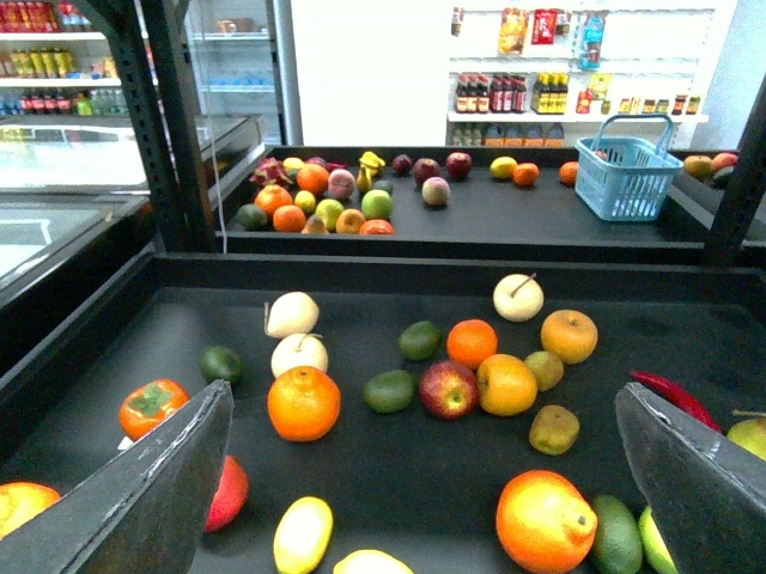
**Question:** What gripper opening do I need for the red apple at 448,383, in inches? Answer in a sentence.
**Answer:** I'd put it at 3.3 in.

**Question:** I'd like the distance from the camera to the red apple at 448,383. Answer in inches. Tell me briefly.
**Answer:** About 26.4 in.

